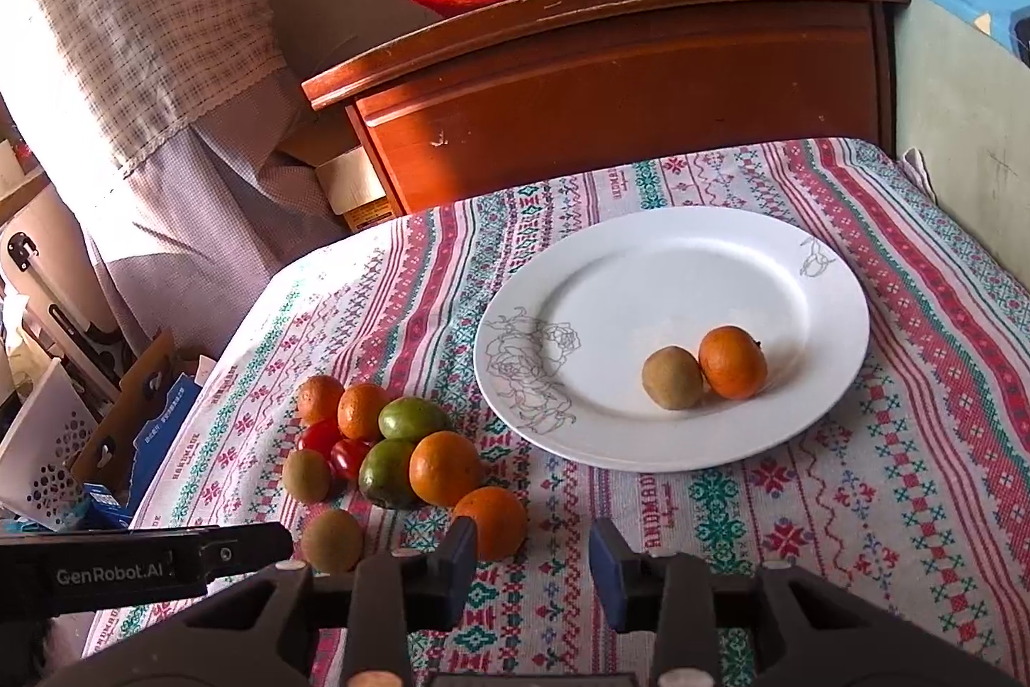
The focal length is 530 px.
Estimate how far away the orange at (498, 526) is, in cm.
20.1
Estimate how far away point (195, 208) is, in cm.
51.0
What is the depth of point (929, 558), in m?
0.143
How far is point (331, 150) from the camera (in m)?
0.621
